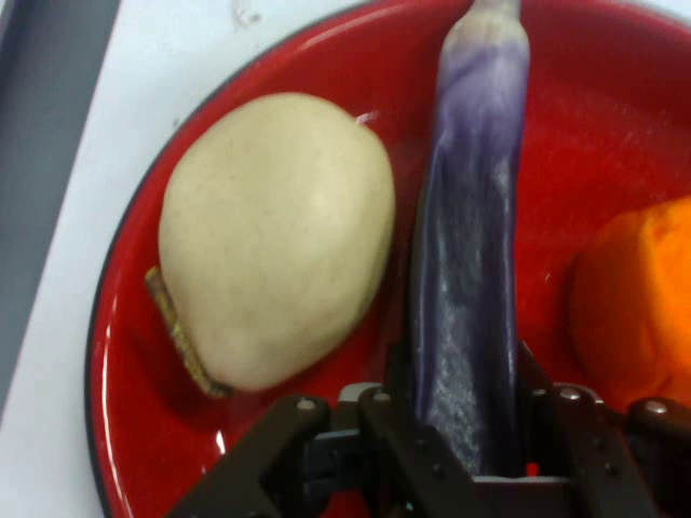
**Question:** In this photo, which way should my eyes move to go from the pale yellow potato at column 279, row 236 to the eggplant at column 469, row 216, left or right?
**Answer:** right

**Question:** If the pale yellow potato at column 279, row 236 started tipping sideways toward the orange at column 637, row 303, which side of the pale yellow potato at column 279, row 236, left or right as the camera sees it, would need a brace?
**Answer:** right

**Question:** Reading the picture like a line of English text, which of the orange at column 637, row 303 or the eggplant at column 469, row 216 would you reach last?
**Answer:** the orange

